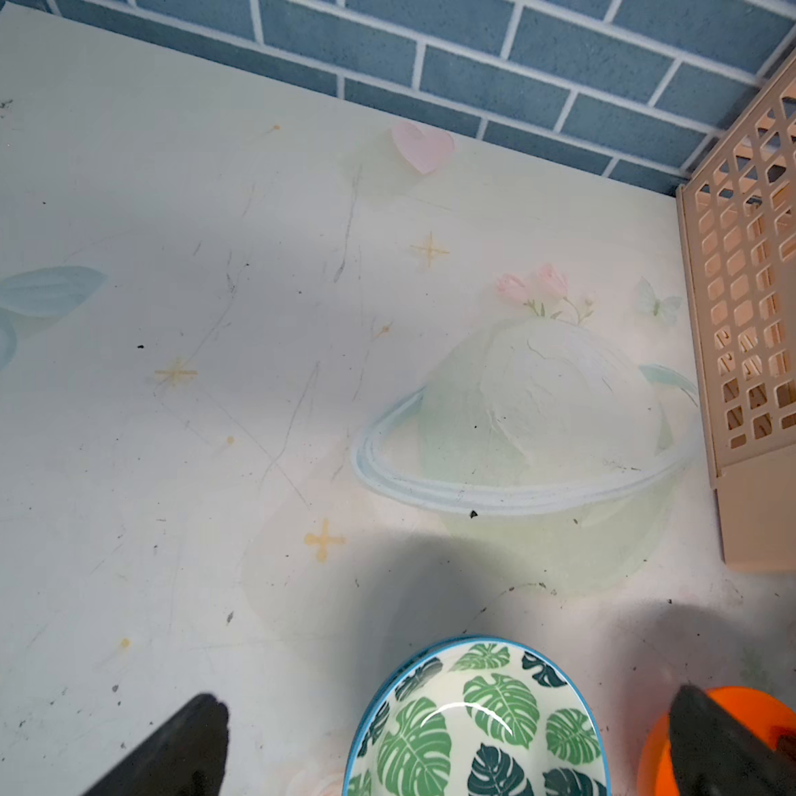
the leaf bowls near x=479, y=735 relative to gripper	1 in to the right; 6 in down; 3 in forward
